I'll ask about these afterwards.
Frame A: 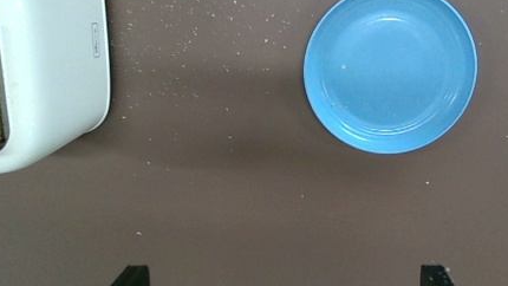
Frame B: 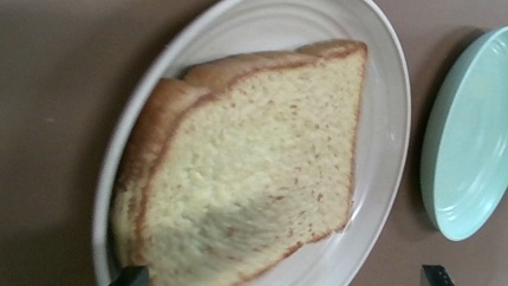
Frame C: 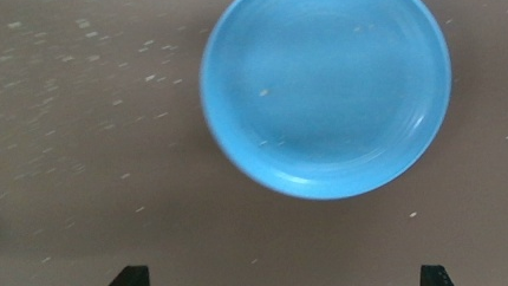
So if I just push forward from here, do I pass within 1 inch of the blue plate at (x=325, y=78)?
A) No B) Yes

A) No

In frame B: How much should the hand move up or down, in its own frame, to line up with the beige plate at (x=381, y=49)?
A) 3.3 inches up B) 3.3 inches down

A) 3.3 inches up

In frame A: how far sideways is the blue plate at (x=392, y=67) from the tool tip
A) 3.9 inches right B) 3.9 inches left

A) 3.9 inches right

